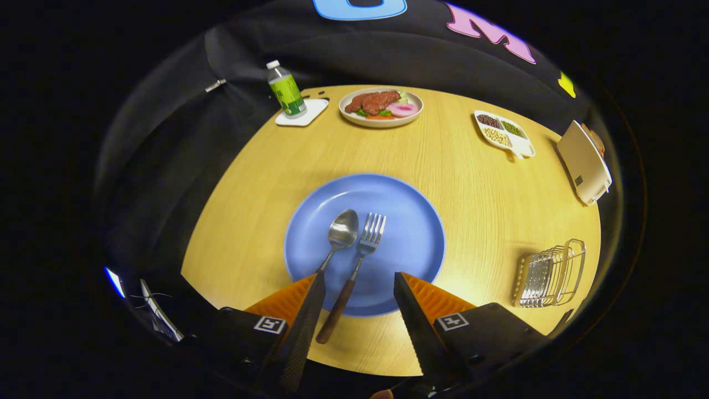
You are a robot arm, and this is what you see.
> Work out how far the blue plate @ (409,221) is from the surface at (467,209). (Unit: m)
0.100 m
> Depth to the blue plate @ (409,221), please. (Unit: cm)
23.9 cm
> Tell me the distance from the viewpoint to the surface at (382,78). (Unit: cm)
47.1 cm
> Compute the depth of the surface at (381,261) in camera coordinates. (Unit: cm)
22.2 cm
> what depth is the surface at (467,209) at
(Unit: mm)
243 mm
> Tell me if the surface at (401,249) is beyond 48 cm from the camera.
No
